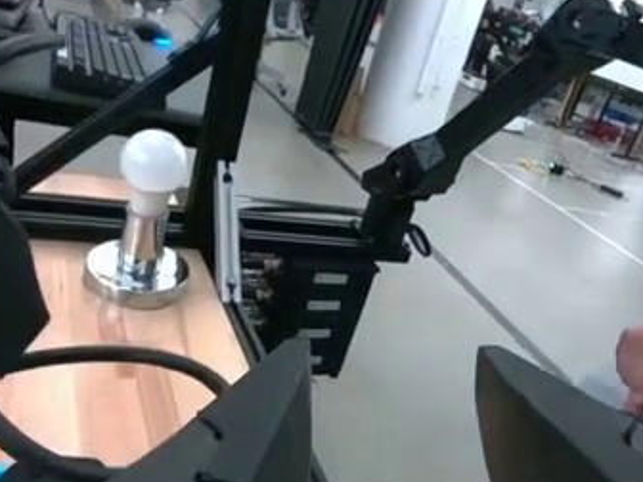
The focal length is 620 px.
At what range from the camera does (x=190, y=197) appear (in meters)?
0.665

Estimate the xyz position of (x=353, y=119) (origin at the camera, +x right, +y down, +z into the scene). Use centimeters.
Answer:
(22.1, -82.8, 427.2)

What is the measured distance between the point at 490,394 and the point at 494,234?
3.570 meters

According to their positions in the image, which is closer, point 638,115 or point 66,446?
point 66,446

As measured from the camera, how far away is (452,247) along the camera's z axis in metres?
3.185

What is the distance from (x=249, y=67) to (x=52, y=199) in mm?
248

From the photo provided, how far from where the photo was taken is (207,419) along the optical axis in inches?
2.96

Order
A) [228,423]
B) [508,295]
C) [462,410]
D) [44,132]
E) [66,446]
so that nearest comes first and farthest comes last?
1. [228,423]
2. [66,446]
3. [44,132]
4. [462,410]
5. [508,295]

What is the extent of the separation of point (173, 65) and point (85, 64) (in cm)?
35.9

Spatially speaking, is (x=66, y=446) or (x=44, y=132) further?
(x=44, y=132)

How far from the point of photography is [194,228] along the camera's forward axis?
670 millimetres

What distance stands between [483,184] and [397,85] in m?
0.933

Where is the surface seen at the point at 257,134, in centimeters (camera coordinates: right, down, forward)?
(-39.0, -65.1, 386.7)

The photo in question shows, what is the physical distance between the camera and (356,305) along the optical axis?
80.1 centimetres

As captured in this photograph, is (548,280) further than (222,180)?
Yes

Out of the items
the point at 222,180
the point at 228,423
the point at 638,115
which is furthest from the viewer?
the point at 638,115

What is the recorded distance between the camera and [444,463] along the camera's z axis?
1708 mm

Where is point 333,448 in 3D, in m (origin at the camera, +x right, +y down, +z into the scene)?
(0.035, 0.560, 1.652)

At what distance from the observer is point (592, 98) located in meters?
5.842

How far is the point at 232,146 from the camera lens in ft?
2.139

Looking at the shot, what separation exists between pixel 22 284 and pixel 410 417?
1760 millimetres

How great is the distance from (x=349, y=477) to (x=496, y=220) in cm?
250.8

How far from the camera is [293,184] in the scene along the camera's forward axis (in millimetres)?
3272
